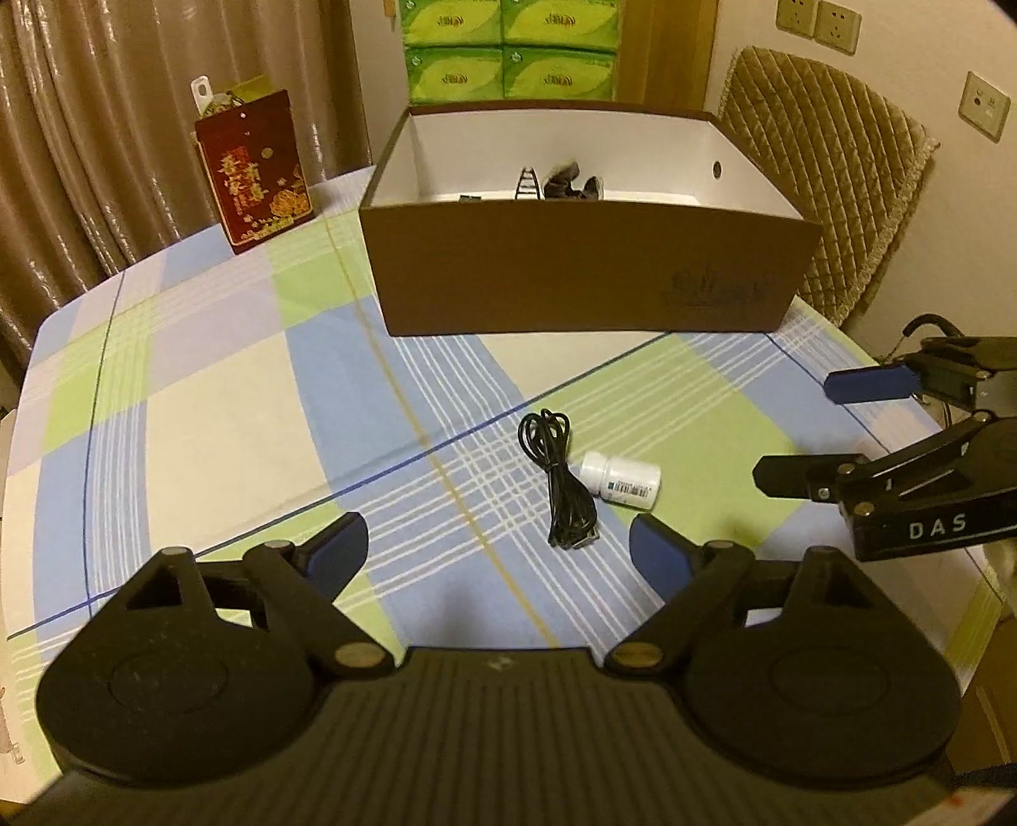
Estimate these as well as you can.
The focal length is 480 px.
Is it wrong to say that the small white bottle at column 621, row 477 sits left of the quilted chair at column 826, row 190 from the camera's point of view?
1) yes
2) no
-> 2
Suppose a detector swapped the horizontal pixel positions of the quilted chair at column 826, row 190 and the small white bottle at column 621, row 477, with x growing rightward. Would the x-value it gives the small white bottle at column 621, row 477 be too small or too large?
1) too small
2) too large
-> 2
